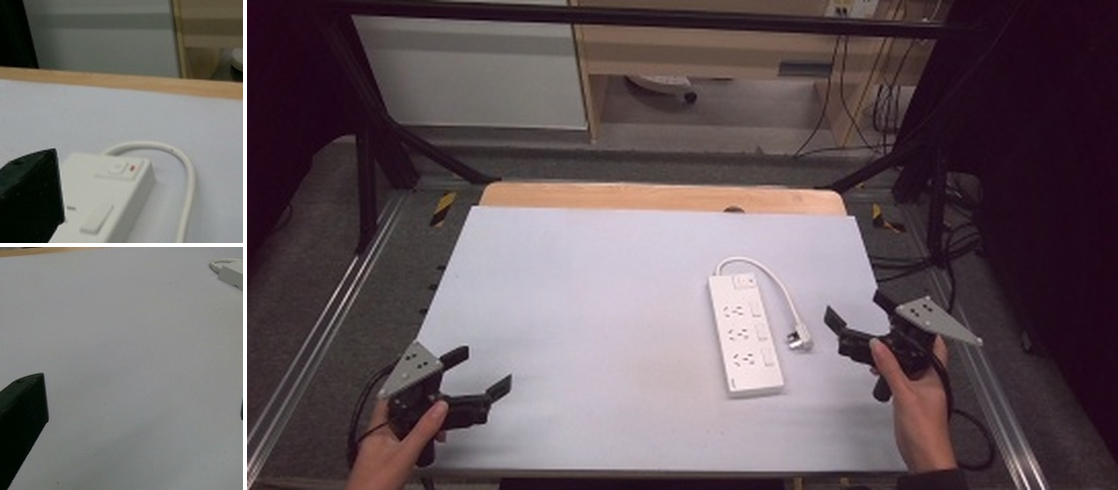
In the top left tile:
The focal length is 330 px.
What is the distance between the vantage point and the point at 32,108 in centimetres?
50.6

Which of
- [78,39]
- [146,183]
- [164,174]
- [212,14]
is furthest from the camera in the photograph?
[78,39]

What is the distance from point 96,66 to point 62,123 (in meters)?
1.37

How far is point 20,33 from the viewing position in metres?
1.62

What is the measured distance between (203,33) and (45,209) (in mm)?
1493

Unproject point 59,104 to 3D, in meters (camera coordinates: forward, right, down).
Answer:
(0.502, -0.087, -0.025)

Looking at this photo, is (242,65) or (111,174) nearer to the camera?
(111,174)

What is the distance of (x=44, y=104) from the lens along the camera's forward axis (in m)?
0.51

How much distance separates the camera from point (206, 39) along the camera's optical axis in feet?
4.84

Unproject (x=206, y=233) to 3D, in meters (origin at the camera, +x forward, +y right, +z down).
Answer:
(0.240, 0.065, 0.086)

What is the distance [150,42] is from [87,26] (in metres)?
0.34

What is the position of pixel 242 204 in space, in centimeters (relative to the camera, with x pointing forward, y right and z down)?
(25.5, 10.0, 6.9)

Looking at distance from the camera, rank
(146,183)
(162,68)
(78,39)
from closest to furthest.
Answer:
(146,183) < (162,68) < (78,39)

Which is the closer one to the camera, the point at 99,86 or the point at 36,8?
the point at 99,86

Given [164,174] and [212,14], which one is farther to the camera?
[212,14]

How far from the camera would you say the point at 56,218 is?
0.10 m

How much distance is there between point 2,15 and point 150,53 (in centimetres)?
65.6

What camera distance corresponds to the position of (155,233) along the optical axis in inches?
9.97

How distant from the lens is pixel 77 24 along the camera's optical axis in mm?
1714

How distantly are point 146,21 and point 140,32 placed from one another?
0.06m

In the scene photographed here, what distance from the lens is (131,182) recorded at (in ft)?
0.90

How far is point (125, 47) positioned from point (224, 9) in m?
0.52

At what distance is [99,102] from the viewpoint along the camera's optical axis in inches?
18.91
